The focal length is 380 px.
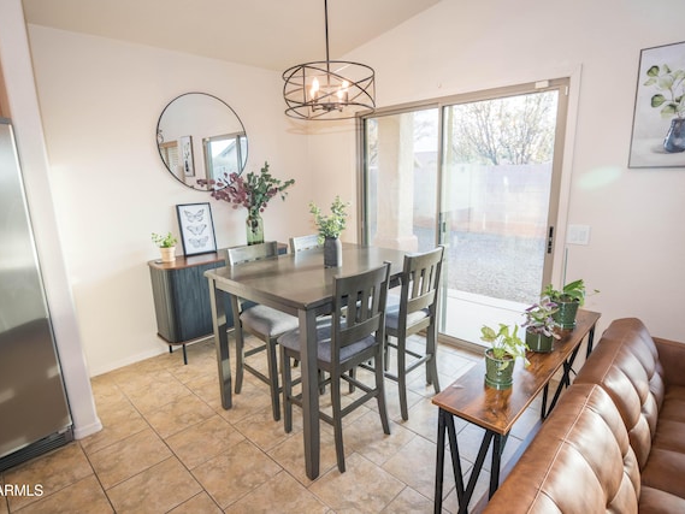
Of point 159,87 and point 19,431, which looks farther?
point 159,87

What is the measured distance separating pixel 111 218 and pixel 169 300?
805 millimetres

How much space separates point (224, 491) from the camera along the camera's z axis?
189 centimetres

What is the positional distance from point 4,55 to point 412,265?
7.83 ft

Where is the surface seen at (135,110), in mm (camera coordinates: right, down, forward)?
(-1682, -1193, 3044)

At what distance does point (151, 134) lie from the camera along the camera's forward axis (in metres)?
3.16

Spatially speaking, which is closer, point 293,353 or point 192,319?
point 293,353

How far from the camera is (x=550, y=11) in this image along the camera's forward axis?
2.48m

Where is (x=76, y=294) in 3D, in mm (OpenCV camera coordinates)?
(-2075, 291, 2923)

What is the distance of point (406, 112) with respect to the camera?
345cm

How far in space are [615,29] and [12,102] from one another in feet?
11.2

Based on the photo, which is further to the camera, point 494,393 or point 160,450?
point 160,450

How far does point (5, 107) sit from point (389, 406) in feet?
9.43

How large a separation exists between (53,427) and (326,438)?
5.19 ft

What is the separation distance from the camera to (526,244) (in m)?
2.93

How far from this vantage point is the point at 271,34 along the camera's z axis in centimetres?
321

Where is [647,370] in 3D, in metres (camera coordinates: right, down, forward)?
(1.42, 0.53, 1.75)

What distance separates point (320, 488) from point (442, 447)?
30.5 inches

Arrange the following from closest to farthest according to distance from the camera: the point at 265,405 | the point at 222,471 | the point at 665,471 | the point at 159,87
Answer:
1. the point at 665,471
2. the point at 222,471
3. the point at 265,405
4. the point at 159,87

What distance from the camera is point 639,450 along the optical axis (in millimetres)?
1439

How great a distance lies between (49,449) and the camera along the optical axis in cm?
221

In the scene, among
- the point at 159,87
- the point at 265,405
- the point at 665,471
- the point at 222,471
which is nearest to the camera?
the point at 665,471

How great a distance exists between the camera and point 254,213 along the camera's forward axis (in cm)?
356
